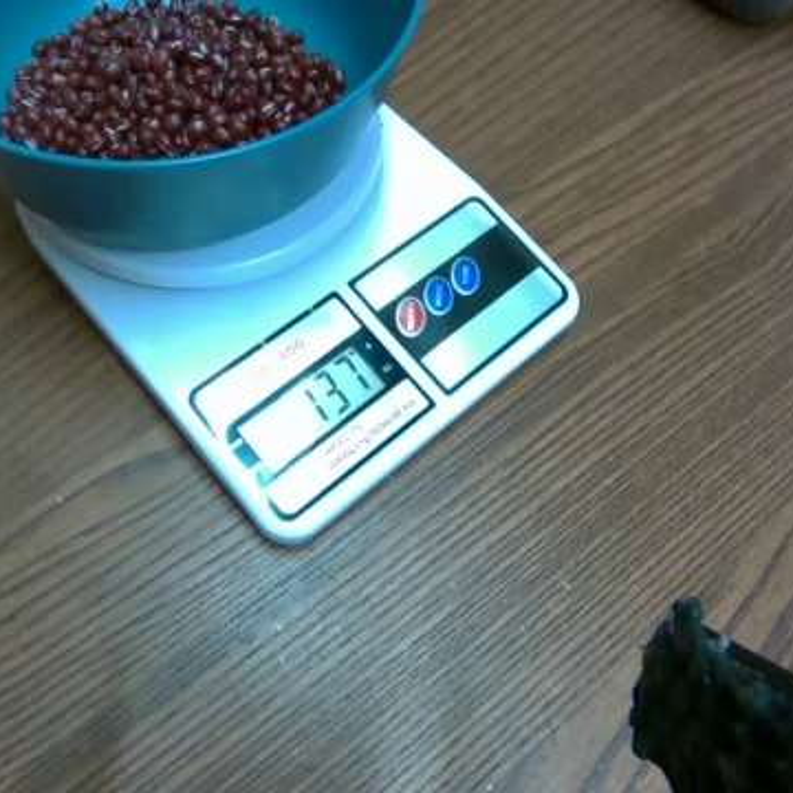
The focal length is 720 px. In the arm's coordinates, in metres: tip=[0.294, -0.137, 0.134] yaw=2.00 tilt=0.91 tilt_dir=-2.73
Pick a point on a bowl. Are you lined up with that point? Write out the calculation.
Bowl: at (203, 197)
Spot straight below the gripper: (299, 707)
Offset right in the image ~ -0.029 m
Offset up in the image ~ 0.126 m
Image right, in the arm's axes = (cos(yaw), sin(yaw)) = (cos(2.00), sin(2.00)) = (-0.416, 0.909)
Image up, in the arm's axes = (-sin(yaw), cos(yaw)) = (-0.909, -0.416)
Move = offset right * image right + offset up * image up = -0.029 * (-0.416, 0.909) + 0.126 * (-0.909, -0.416) = (-0.102, -0.079) m
New position = tip + move = (0.294, -0.137) + (-0.102, -0.079) = (0.192, -0.216) m
Distance to move = sqrt((-0.102)**2 + (-0.079)**2) = 0.129 m
Lined up (within 0.02 m)? 0.129 >= 0.02, so no
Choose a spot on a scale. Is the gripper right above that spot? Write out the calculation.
Scale: at (476, 287)
Spot straight below the gripper: (299, 707)
Offset right in the image ~ 0.064 m
Offset up in the image ~ 0.145 m
Image right, in the arm's axes = (cos(yaw), sin(yaw)) = (cos(2.00), sin(2.00)) = (-0.416, 0.909)
Image up, in the arm's axes = (-sin(yaw), cos(yaw)) = (-0.909, -0.416)
Move = offset right * image right + offset up * image up = 0.064 * (-0.416, 0.909) + 0.145 * (-0.909, -0.416) = (-0.158, -0.002) m
New position = tip + move = (0.294, -0.137) + (-0.158, -0.002) = (0.136, -0.139) m
Distance to move = sqrt((-0.158)**2 + (-0.002)**2) = 0.158 m
Lined up (within 0.02 m)? 0.158 >= 0.02, so no
